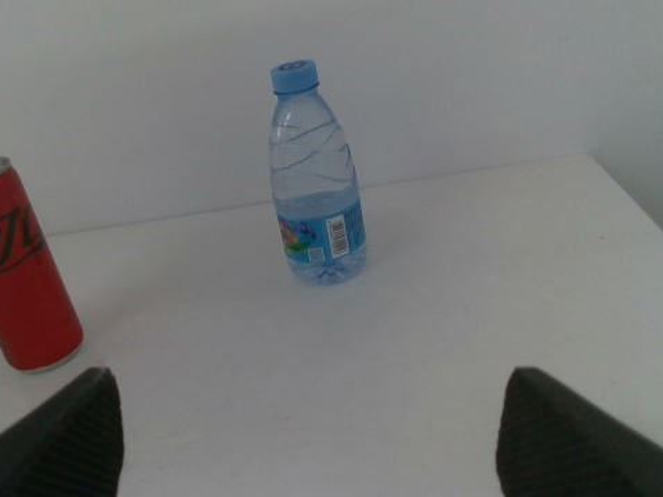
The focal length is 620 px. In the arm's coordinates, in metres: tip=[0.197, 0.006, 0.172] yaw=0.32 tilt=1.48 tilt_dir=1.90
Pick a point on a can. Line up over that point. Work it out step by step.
Can: at (6, 262)
Going straight down, the gripper lands: below the image
Offset right in the image ≈ -0.200 m
Offset up in the image ≈ 0.273 m
Image right, in the arm's axes = (cos(yaw), sin(yaw)) = (cos(0.32), sin(0.32)) = (0.949, 0.315)
Image up, in the arm's axes = (-sin(yaw), cos(yaw)) = (-0.315, 0.949)
Move = offset right · image right + offset up · image up = -0.200 · (0.949, 0.315) + 0.273 · (-0.315, 0.949) = (-0.276, 0.196) m
New position = tip + move = (0.197, 0.006) + (-0.276, 0.196) = (-0.079, 0.202) m
Length of the move = √((-0.276)² + 0.196²) = 0.339 m
Lined up before the move (within 0.02 m)? 0.339 ≥ 0.02, so no
